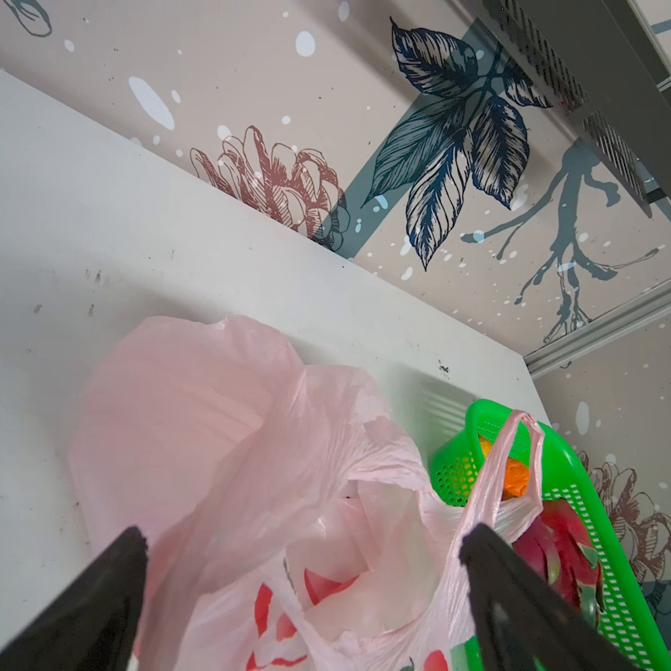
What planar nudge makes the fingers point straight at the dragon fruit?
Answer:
right 27.3 cm; down 29.3 cm
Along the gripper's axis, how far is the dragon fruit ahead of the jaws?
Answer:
20.0 cm
